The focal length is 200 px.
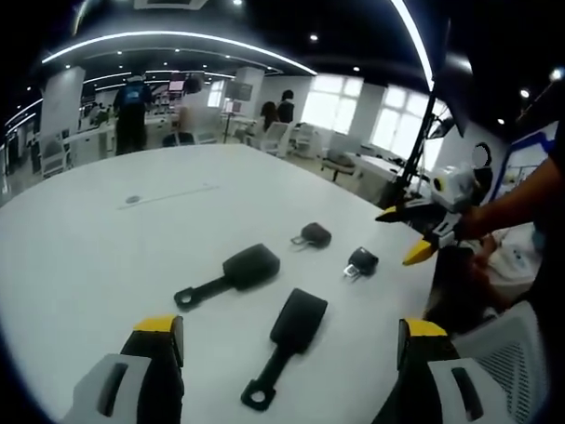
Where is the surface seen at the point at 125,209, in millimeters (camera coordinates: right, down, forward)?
(-361, -14, 348)

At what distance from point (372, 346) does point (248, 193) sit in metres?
0.457

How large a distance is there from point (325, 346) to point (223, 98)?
5408 millimetres

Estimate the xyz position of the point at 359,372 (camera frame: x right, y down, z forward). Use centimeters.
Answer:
(9.1, 18.8, 16.2)

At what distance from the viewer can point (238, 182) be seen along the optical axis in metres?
0.595

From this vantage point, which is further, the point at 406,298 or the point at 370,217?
the point at 370,217

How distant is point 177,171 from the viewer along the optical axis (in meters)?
0.597

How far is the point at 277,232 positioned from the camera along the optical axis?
396 mm

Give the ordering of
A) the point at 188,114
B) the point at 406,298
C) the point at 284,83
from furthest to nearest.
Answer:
the point at 284,83 > the point at 188,114 > the point at 406,298

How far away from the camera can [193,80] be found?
2.765 meters

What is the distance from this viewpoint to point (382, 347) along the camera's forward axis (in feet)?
0.640

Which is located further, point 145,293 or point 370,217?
point 370,217

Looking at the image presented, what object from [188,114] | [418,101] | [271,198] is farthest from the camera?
[418,101]

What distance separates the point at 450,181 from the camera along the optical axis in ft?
0.737

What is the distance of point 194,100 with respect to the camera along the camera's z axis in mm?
2433

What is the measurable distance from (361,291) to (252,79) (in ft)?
22.698

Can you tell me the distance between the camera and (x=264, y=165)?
2.743ft

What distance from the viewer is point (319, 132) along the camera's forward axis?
5.058 metres

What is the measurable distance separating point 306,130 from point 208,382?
17.726 ft

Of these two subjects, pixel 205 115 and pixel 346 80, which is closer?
pixel 205 115

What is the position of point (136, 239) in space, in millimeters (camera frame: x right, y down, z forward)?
(-263, 43, 282)

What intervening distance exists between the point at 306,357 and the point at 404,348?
155 millimetres

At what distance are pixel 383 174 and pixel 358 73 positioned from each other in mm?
4152
